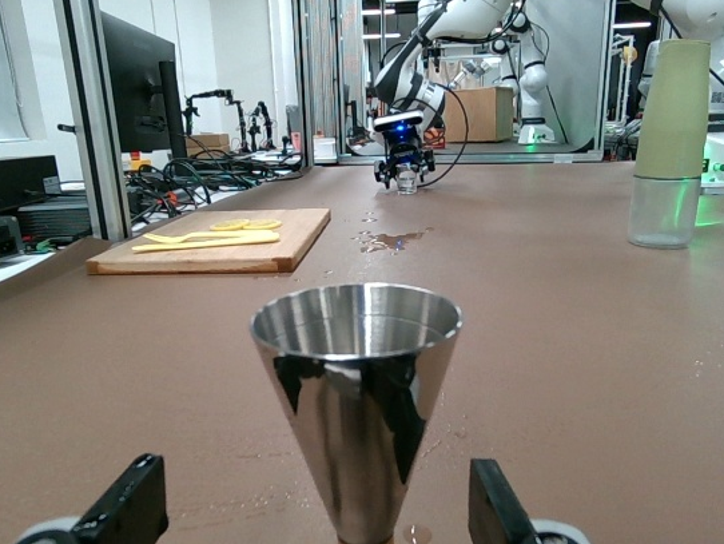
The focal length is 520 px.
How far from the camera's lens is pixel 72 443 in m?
0.27

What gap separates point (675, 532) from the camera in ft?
0.67

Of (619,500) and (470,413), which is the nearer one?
(619,500)

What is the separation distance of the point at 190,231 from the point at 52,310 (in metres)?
0.26

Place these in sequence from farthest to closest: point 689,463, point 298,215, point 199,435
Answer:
point 298,215 > point 199,435 > point 689,463

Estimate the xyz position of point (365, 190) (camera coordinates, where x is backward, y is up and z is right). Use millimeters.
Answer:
(-1236, 194, 7)

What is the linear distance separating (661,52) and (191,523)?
2.141ft

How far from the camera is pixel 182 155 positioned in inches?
55.04

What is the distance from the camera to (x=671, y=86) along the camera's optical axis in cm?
57.7

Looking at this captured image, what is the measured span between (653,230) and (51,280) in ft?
2.31

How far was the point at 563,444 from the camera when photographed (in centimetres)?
26.0

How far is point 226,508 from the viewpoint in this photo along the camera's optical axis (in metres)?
0.22

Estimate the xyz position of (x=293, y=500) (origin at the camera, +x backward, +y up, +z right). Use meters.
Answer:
(-0.225, -0.100, -0.030)

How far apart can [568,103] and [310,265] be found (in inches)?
105.25

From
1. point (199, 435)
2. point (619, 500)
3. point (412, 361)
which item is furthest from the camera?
point (199, 435)

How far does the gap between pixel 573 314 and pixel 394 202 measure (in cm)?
63.7

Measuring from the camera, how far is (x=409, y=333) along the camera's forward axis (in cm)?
12.8

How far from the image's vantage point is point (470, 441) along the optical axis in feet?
0.87

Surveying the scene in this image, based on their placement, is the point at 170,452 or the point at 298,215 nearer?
the point at 170,452

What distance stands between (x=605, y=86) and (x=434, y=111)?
4.560 ft

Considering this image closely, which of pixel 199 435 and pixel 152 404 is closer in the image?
pixel 199 435

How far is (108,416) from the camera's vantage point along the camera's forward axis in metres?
0.29

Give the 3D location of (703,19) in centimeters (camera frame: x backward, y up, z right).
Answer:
(-88.0, 42.7, 57.7)
